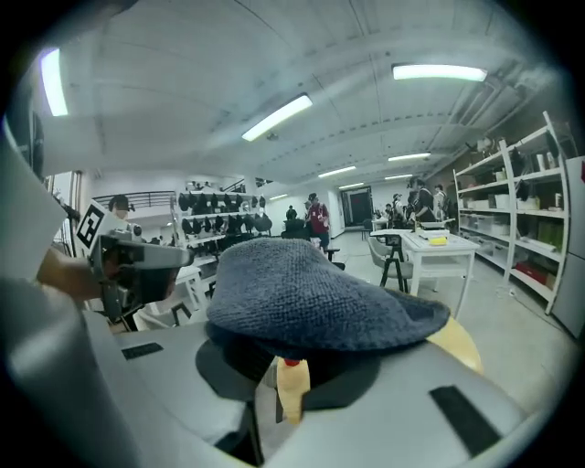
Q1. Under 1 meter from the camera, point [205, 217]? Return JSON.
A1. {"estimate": false}

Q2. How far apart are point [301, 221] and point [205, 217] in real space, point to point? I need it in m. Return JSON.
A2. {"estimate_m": 1.67}

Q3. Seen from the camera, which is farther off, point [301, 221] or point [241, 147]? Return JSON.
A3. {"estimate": "point [241, 147]"}

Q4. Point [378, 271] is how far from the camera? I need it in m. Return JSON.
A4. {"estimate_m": 2.40}

